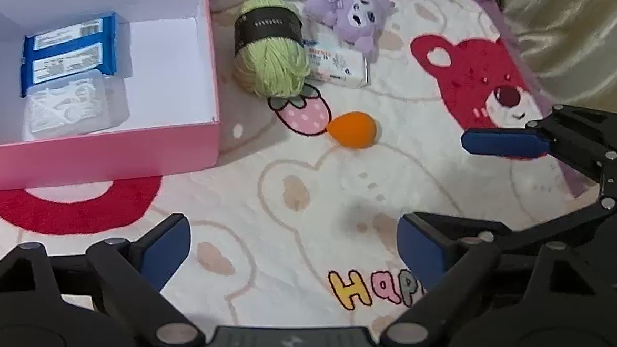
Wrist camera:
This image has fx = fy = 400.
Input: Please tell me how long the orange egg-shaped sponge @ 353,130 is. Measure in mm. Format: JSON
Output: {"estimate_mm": 54}
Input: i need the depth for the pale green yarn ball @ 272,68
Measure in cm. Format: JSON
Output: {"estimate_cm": 39.1}
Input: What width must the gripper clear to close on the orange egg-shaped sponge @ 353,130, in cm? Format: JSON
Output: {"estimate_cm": 3.8}
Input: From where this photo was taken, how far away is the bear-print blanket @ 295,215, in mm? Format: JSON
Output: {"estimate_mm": 384}
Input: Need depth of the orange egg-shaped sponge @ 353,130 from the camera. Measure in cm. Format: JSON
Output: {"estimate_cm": 41.1}
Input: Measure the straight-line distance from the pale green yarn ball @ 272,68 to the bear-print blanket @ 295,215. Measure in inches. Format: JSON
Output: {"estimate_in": 5.8}
